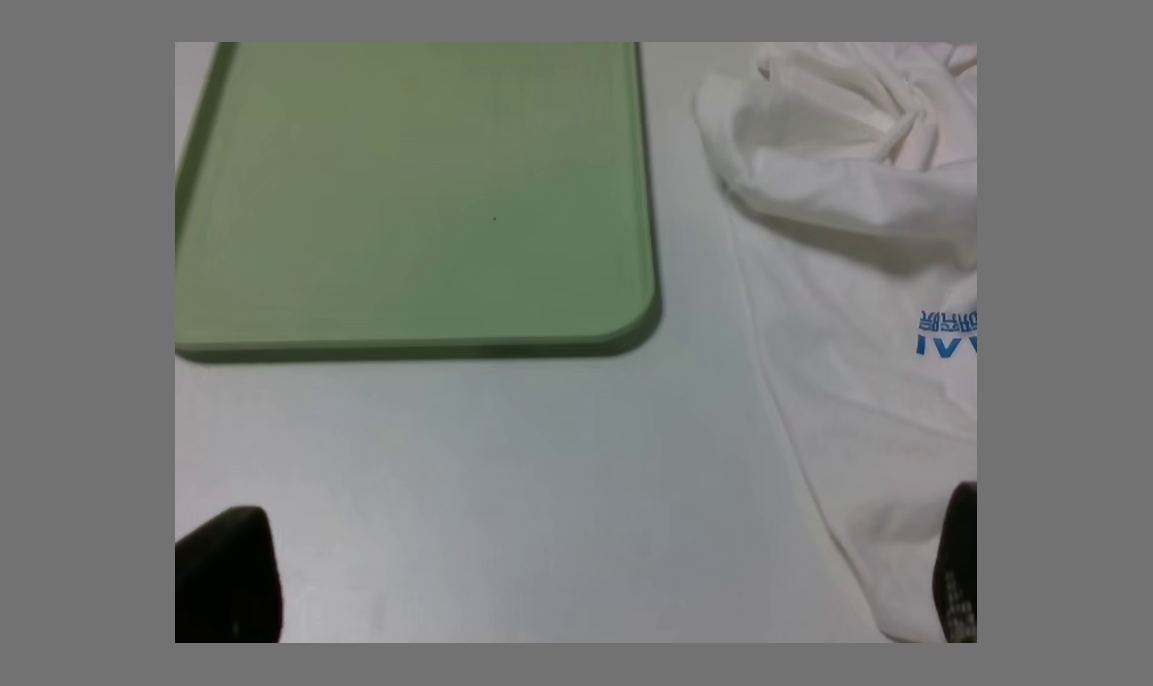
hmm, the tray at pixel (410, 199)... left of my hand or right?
Left.

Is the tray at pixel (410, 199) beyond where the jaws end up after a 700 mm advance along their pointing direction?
No.

